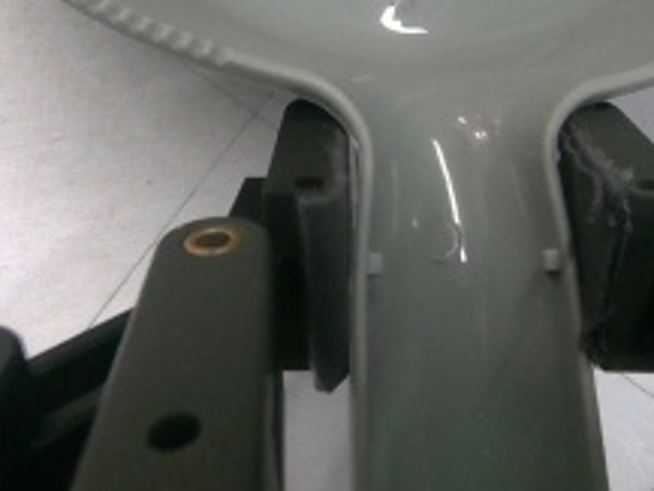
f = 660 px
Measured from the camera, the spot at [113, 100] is 13 centimeters away.
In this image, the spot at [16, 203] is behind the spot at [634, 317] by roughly 4 centimeters.
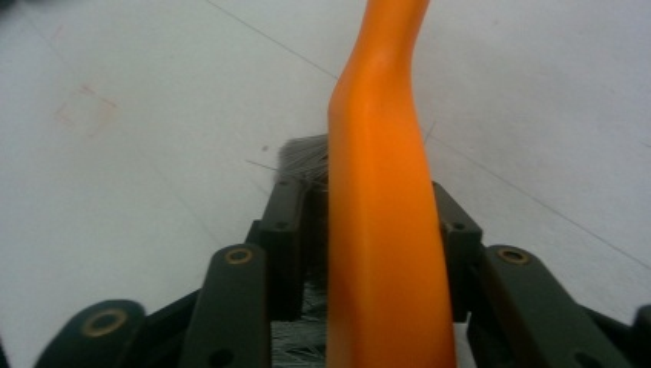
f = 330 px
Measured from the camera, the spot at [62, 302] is 16 centimeters away.
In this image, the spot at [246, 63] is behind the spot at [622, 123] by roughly 6 centimeters.
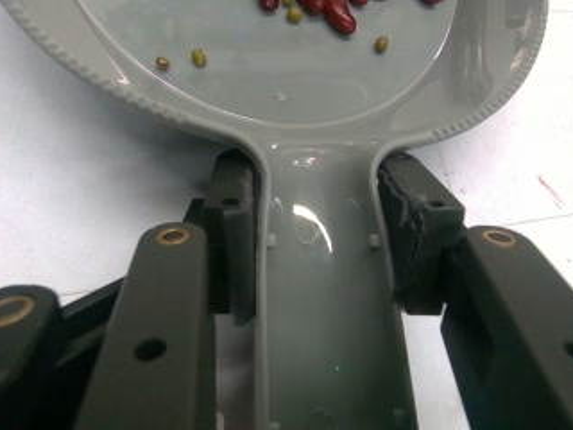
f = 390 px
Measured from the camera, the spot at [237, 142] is 9 centimeters away.
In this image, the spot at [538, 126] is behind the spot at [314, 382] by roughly 7 centimeters.
